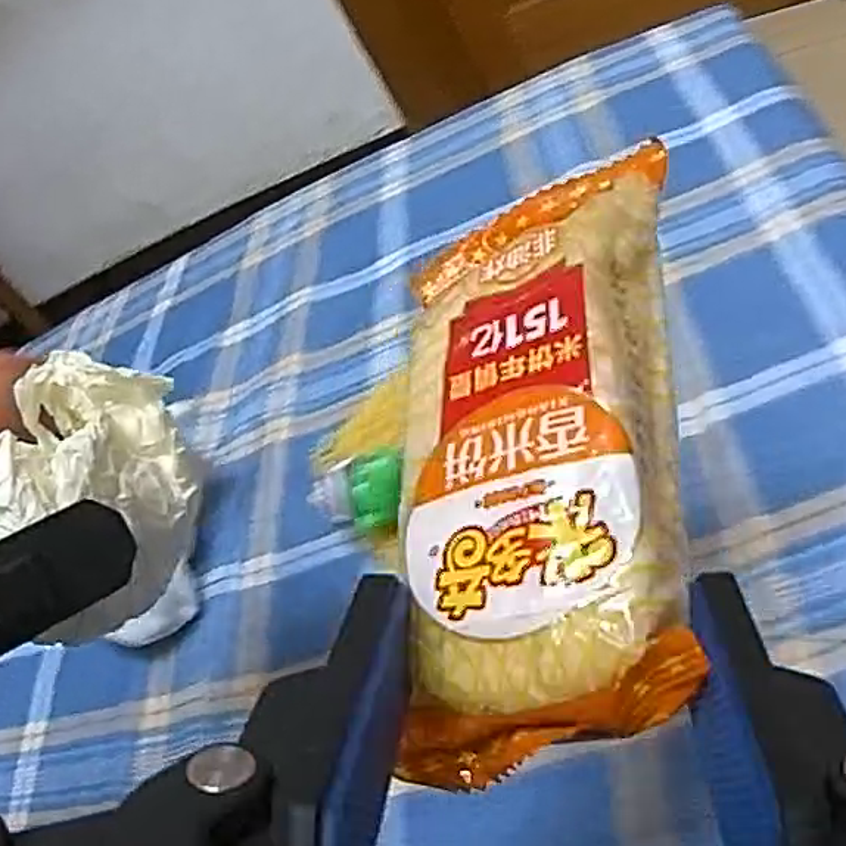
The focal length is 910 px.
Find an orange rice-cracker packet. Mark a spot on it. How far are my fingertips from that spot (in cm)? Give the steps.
Where the fingertips would meet: at (551, 620), depth ≈ 12.9 cm
Orange rice-cracker packet: at (543, 541), depth ≈ 11.4 cm
Forward = object depth - fingertip depth = 11.4 - 12.9 = -1.5 cm
Right of the fingertips ≈ -0.1 cm
Down from the fingertips ≈ -1.5 cm
Straight-line distance = sqrt(forward^2 + right^2 + down^2) = sqrt((-1.5)^2 + (-0.1)^2 + (-1.5)^2) = 2.1 cm
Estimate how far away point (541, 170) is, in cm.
39.0
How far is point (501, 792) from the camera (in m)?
0.19
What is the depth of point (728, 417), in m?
0.25
